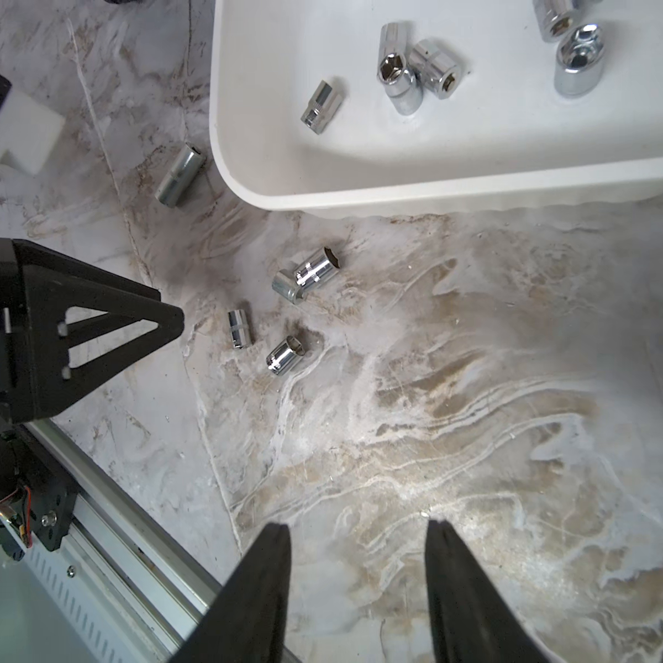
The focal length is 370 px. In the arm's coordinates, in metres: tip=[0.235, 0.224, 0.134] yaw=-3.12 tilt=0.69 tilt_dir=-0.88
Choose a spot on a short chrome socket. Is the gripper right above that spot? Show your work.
Short chrome socket: pixel (438, 70)
Where the gripper would land: (461, 443)
Gap right in the picture ~ -0.005 m
Gap up in the picture ~ 0.182 m
Picture right, in the arm's axes = (cos(yaw), sin(yaw)) = (cos(-3.12), sin(-3.12)) = (-1.000, -0.022)
Picture up, in the arm's axes = (-sin(yaw), cos(yaw)) = (0.022, -1.000)
Move = gap right * picture right + gap up * picture up = -0.005 * (-1.000, -0.022) + 0.182 * (0.022, -1.000) = (0.009, -0.182) m
New position = tip + move = (0.235, 0.224) + (0.009, -0.182) = (0.244, 0.042) m
Length of the move = sqrt(0.009**2 + (-0.182)**2) = 0.182 m
Lined up (within 0.02 m)? 0.182 >= 0.02, so no
